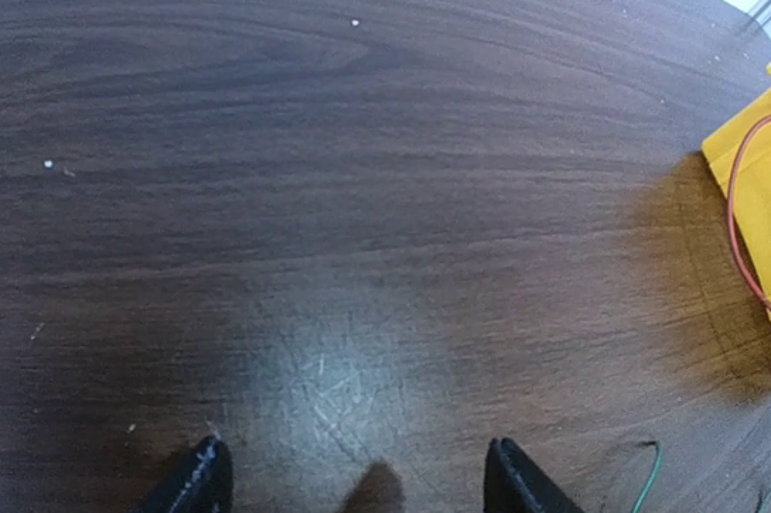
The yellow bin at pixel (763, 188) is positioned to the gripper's right.
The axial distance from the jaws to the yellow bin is 5.2 inches.
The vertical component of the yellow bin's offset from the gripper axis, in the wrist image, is 0.7 inches up.
